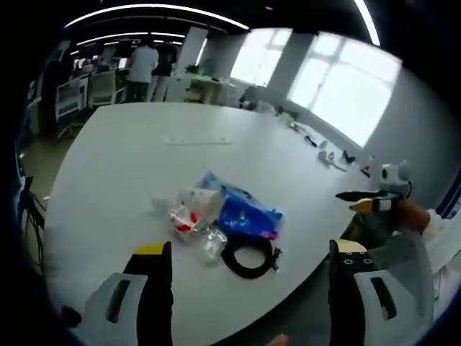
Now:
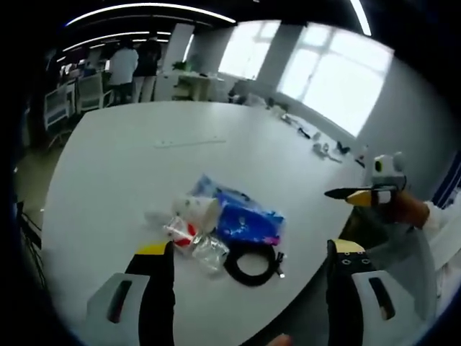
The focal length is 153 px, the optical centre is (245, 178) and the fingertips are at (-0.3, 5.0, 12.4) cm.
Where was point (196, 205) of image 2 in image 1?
[200, 195]
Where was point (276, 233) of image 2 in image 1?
[274, 228]
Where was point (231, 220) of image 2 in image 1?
[232, 213]
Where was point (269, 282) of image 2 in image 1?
[264, 276]
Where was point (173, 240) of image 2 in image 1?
[175, 225]
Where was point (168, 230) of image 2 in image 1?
[171, 216]
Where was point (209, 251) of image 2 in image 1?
[208, 240]
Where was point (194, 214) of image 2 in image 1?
[197, 203]
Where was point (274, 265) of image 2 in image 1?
[270, 260]
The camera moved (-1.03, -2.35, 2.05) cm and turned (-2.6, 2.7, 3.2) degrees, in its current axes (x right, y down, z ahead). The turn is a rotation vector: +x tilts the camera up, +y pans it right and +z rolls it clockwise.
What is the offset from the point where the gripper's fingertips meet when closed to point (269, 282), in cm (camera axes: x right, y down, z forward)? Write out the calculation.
Match in image 1: (264, 276)
Lens distortion: too large to triangulate
Estimated depth ≈ 25.5 cm
Right of the camera ≈ 4.7 cm
Down from the camera ≈ 21.0 cm
Offset = (right, down, depth) − fingertips = (4.7, 21.0, 25.5) − (-0.3, 5.0, 12.4) = (5.0, 16.0, 13.1) cm
Between the fingers? no
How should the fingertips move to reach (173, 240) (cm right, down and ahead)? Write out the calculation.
Match in image 1: (175, 225)
Lens distortion: too large to triangulate
Estimated depth ≈ 22.2 cm
Right of the camera ≈ -12.3 cm
Down from the camera ≈ 10.5 cm
Offset = (right, down, depth) − fingertips = (-12.3, 10.5, 22.2) − (-0.3, 5.0, 12.4) = (-12.0, 5.5, 9.8) cm
Between the fingers? no
